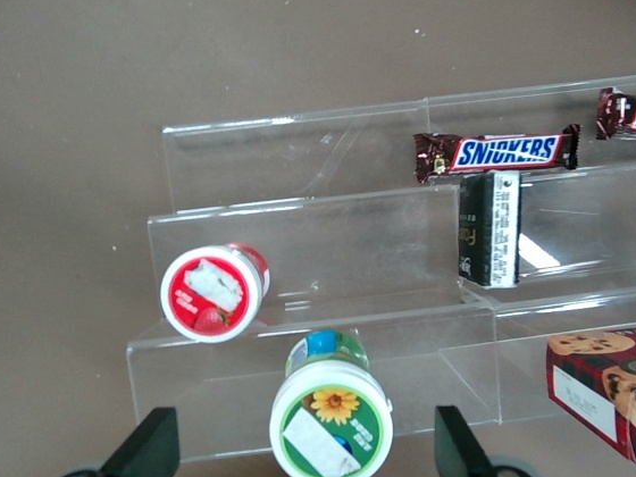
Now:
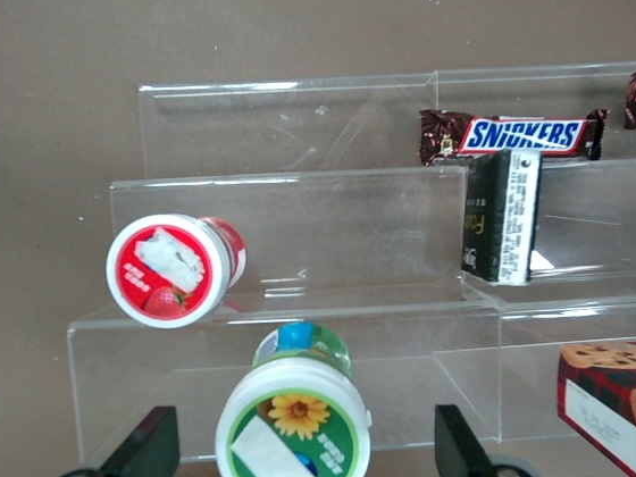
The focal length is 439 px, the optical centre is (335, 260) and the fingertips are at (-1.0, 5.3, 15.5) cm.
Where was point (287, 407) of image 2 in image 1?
[325, 400]
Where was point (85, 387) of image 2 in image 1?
[143, 397]
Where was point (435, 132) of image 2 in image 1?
[428, 153]
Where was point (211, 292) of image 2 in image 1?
[249, 310]
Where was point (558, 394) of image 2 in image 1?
[547, 379]
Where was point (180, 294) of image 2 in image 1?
[223, 313]
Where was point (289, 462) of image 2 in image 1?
[329, 443]
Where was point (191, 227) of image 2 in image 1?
[229, 257]
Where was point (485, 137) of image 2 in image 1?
[473, 155]
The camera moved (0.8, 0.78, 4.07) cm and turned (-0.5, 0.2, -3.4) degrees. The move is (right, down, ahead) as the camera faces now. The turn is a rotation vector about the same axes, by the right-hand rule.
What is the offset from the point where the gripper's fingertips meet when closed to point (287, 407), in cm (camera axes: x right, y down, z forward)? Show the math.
In image 1: (325, 400)
Lens distortion: small
Without the rotation = (325, 400) rotated by (0.5, -0.2, 3.4) degrees = (315, 395)
Parallax in x = 315 - 287 = 28 px
Pixels from centre = 315 - 335 = -20 px
Depth = (focal length * move right - pixels from centre * move ahead) / parallax = (439 * 0.8 - (-20) * 4.07) / 28 = (351.2 - (-81.4)) / 28 = 432.6 / 28 = 15.5 cm
Right of the camera = (x - centre x) * depth / focal length = (287 - 335) * 15.5 / 439 = -1.7 cm
Down from the camera = (y - centre y) * depth / focal length = (407 - 260) * 15.5 / 439 = 5.2 cm
From the fingertips = (right, down, depth) - fingertips = (-1.7, 5.2, 15.5) - (-1.0, 5.3, 15.5) = (-0.7, -0.1, 0.0) cm
Between the fingers? yes
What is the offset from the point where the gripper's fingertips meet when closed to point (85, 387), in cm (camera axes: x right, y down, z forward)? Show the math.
In image 1: (143, 397)
Lens distortion: small
Without the rotation = (143, 397) rotated by (0.5, -0.2, 3.4) degrees = (134, 381)
Parallax in x = 134 - 85 = 49 px
Pixels from centre = 134 - 335 = -201 px
Depth = (focal length * move right - pixels from centre * move ahead) / parallax = (439 * 0.8 - (-201) * 4.07) / 49 = (351.2 - (-818.07)) / 49 = 1169.27 / 49 = 23.9 cm
Right of the camera ~ -13.8 cm
Down from the camera ~ 7.0 cm
From the fingertips = (right, down, depth) - fingertips = (-13.8, 7.0, 23.9) - (-1.0, 5.3, 15.5) = (-12.8, 1.7, 8.4) cm
Between the fingers? no
